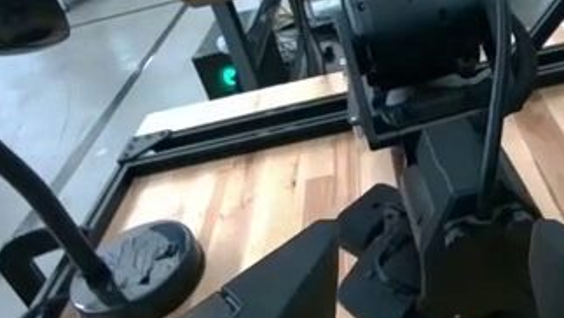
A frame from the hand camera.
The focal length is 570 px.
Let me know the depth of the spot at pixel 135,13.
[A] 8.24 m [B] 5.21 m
[B] 5.21 m

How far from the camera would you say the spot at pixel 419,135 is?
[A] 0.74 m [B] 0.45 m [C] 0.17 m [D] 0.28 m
[D] 0.28 m

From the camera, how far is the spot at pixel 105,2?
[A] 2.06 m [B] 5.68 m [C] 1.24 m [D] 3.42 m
[B] 5.68 m

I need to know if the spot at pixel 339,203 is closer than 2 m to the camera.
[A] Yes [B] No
[A] Yes

